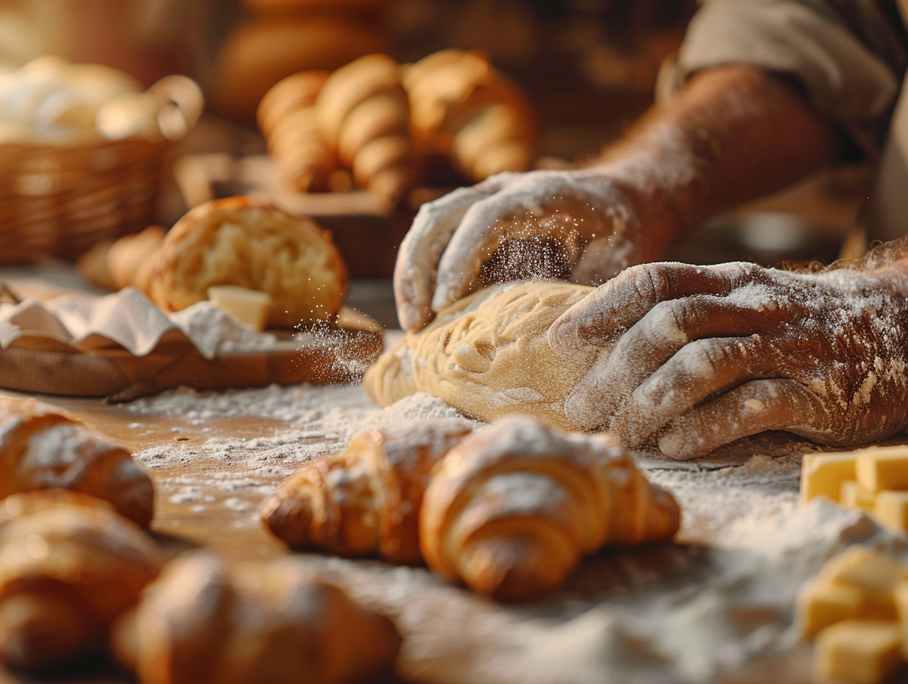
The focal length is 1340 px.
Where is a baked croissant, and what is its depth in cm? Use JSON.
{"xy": [534, 507], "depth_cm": 56.5}
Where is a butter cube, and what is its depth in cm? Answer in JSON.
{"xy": [827, 605], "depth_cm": 53.4}
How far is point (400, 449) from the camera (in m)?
0.61
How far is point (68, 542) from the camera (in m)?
0.53
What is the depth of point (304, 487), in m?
0.63
